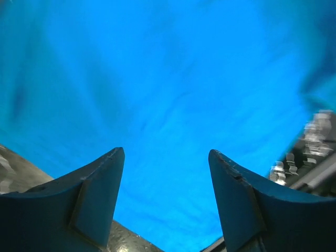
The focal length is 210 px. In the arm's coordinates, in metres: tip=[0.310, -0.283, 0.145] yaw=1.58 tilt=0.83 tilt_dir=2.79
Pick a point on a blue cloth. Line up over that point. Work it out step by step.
Blue cloth: pixel (168, 94)
Where the gripper would land: (132, 133)
Gap right in the image ≈ 0.046 m
Gap up in the image ≈ 0.051 m
Image right, in the arm's axes = (cos(yaw), sin(yaw)) = (cos(1.58), sin(1.58)) = (-0.009, 1.000)
Image up, in the arm's axes = (-sin(yaw), cos(yaw)) = (-1.000, -0.009)
Move = gap right * image right + gap up * image up = 0.046 * (-0.009, 1.000) + 0.051 * (-1.000, -0.009) = (-0.051, 0.046) m
New position = tip + move = (0.310, -0.283) + (-0.051, 0.046) = (0.259, -0.237) m
Distance to move = sqrt((-0.051)^2 + 0.046^2) = 0.069 m
Lined up to begin with (within 0.02 m)? 0.069 >= 0.02, so no
